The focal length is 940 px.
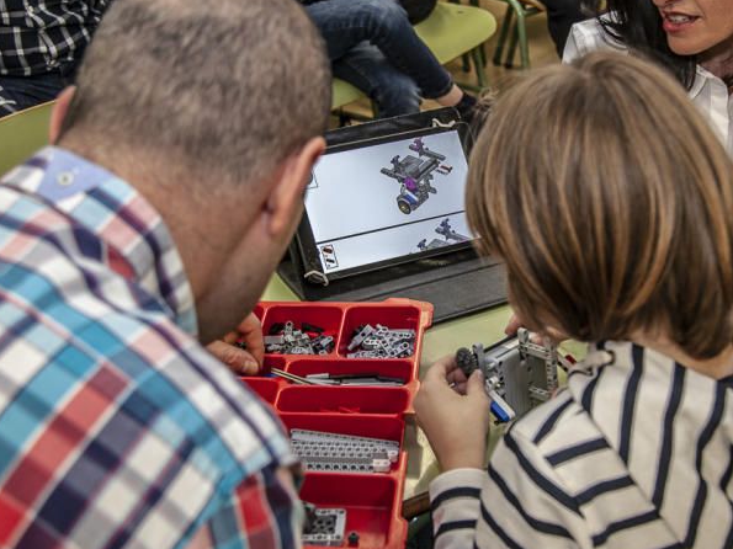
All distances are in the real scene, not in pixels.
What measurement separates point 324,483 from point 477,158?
1.54 ft

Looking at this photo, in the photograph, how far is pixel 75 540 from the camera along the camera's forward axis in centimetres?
67

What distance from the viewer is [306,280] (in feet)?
5.33

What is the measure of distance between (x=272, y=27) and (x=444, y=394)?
1.81ft

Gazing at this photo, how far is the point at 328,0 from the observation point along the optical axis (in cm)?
308

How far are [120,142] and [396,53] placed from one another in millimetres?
2335

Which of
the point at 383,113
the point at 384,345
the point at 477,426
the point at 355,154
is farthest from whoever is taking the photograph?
the point at 383,113

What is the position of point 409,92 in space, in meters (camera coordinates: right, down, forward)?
(0.14, -0.58, 3.02)

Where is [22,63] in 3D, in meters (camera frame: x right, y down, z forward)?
(-1.00, -0.62, 2.78)

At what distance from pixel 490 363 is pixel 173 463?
705mm

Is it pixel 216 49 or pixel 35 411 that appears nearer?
pixel 35 411

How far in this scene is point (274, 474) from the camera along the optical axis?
70 cm

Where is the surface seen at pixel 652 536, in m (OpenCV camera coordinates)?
(0.27, 0.25, 0.89)

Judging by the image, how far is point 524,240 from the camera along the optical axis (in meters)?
0.92

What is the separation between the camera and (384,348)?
1.44m

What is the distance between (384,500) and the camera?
3.95 feet

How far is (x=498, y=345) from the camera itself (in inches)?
53.1

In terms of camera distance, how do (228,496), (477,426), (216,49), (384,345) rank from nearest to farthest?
(228,496) < (216,49) < (477,426) < (384,345)

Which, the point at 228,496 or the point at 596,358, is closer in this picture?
the point at 228,496

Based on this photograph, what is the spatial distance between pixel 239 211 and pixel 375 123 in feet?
3.24

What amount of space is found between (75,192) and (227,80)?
155mm

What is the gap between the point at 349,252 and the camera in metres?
1.64

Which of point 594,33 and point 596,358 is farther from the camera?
point 594,33
